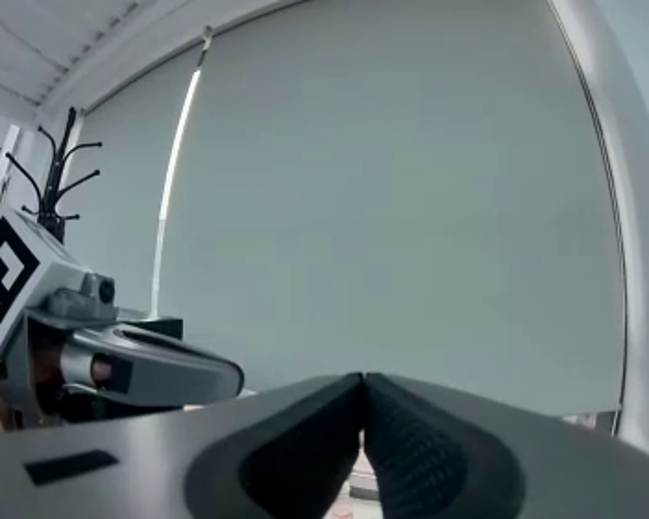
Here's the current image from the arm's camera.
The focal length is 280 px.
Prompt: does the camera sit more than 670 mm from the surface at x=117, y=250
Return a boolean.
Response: True

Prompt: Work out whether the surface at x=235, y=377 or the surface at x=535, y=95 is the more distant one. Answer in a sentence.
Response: Of the surface at x=235, y=377 and the surface at x=535, y=95, the camera is farther from the surface at x=535, y=95.

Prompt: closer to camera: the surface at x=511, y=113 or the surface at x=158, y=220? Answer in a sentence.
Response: Of the surface at x=511, y=113 and the surface at x=158, y=220, nearest the camera position is the surface at x=511, y=113.

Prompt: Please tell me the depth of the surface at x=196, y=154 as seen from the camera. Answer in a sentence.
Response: The z-distance from the camera to the surface at x=196, y=154 is 1184 mm.

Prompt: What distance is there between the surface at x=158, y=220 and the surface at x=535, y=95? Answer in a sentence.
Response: distance from the surface at x=158, y=220 to the surface at x=535, y=95 is roughly 1618 mm

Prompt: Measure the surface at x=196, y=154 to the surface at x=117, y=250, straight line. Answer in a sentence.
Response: The distance separating the surface at x=196, y=154 and the surface at x=117, y=250 is roughly 733 mm.

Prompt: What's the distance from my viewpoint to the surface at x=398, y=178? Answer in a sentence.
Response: Looking through the camera, the surface at x=398, y=178 is about 805 mm away.

